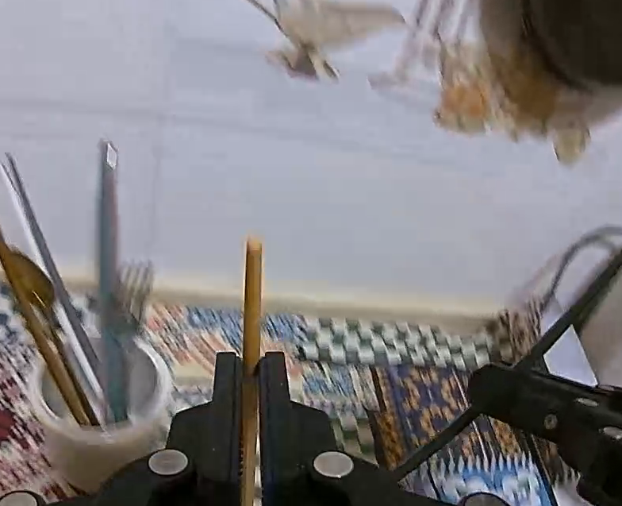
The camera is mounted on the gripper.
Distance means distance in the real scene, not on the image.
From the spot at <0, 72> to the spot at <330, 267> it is 342 millimeters.
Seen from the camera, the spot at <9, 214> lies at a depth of 370 millimeters.
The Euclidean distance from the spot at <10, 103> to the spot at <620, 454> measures 413 millimeters.
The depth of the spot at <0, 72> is 297 millimeters.
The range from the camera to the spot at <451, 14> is 340 millimeters.
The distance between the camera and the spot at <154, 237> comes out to 416 millimeters.
